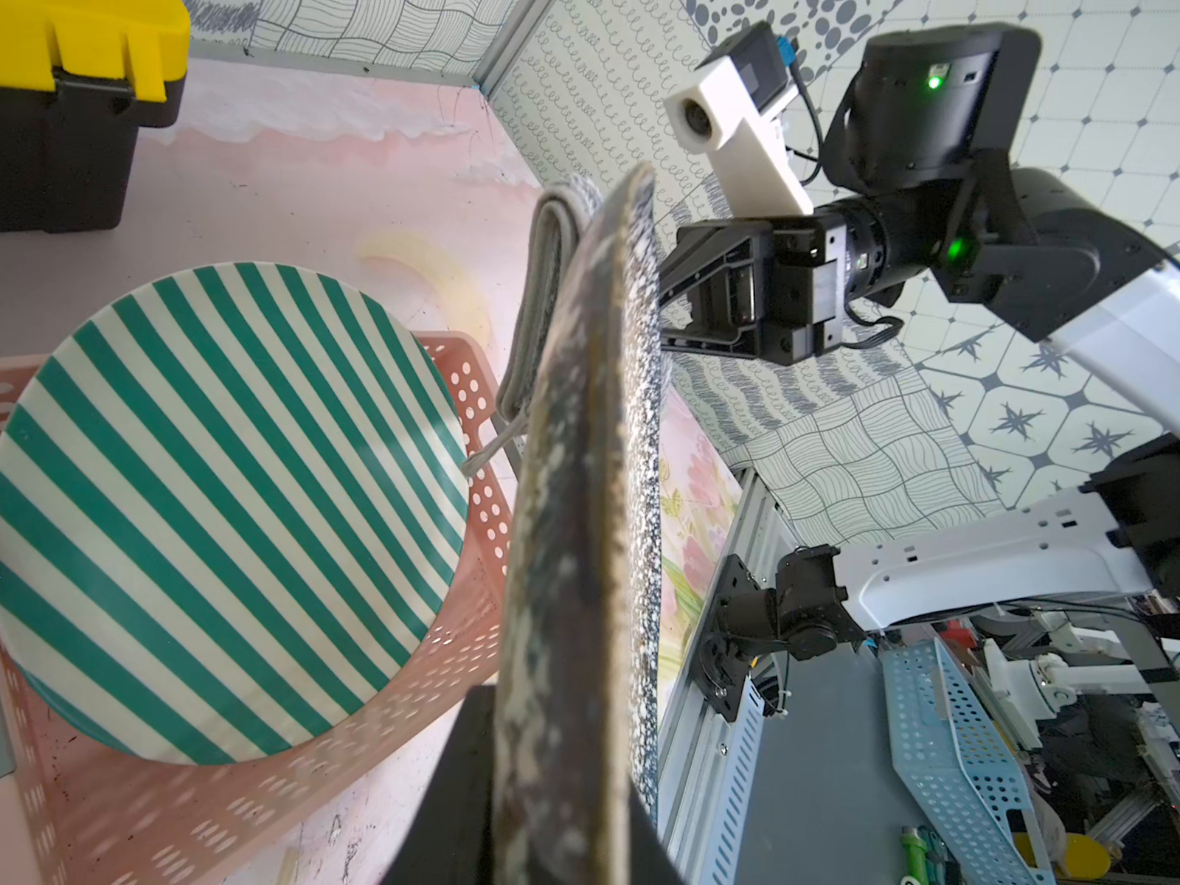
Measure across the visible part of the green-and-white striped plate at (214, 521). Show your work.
Actual span ≈ 24.1 cm
Opposite edges: (167, 276), (277, 752)
Apparent span = √((277 - 167)² + (752 - 276)²) = 489 px
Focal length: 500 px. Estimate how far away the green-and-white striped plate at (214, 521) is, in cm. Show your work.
Depth = focal length × actual span / apparent span = 500 × 24.1 / 489 = 24.6 cm
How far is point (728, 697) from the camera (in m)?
0.53
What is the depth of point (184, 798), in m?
0.24
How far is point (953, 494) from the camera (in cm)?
69.6
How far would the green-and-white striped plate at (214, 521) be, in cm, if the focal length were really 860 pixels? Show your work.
Depth = focal length × actual span / apparent span = 860 × 24.1 / 489 = 42.4 cm
